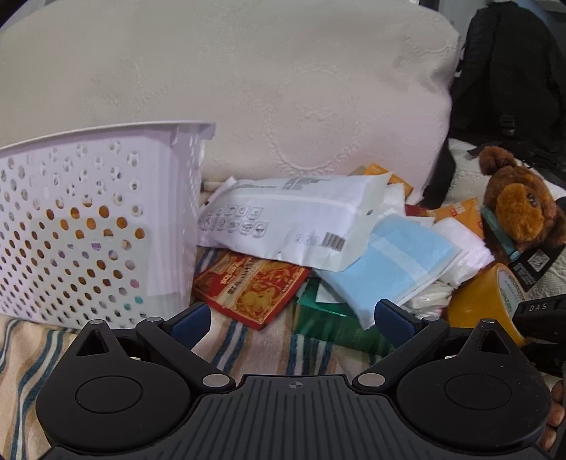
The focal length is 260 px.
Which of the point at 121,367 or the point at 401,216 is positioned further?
the point at 401,216

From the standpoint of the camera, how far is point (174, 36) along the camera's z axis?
328mm

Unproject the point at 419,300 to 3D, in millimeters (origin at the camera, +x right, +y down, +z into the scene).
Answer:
(106, 51, 199)

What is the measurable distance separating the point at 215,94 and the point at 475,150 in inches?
18.94

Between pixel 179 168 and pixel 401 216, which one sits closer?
pixel 179 168

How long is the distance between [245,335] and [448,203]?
0.418 meters

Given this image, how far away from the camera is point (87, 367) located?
0.052 meters

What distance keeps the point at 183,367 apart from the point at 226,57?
455 mm

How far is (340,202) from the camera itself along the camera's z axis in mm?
262

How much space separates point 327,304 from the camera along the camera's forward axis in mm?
219

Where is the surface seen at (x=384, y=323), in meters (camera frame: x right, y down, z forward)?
(0.045, 0.041, 0.118)

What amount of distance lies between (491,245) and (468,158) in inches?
9.43

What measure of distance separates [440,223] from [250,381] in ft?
0.841

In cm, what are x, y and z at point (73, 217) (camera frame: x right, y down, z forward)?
(-13.9, -1.4, 12.2)

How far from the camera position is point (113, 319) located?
165 mm

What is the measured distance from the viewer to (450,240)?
22.5cm

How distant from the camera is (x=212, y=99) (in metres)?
0.378

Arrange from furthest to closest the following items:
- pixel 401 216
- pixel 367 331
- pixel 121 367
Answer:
1. pixel 401 216
2. pixel 367 331
3. pixel 121 367

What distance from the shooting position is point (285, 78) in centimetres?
37.4

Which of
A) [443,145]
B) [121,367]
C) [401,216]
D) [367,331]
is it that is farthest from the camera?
[443,145]

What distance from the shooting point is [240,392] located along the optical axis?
56mm

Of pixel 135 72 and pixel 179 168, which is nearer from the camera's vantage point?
pixel 179 168

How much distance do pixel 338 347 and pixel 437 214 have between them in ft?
0.684
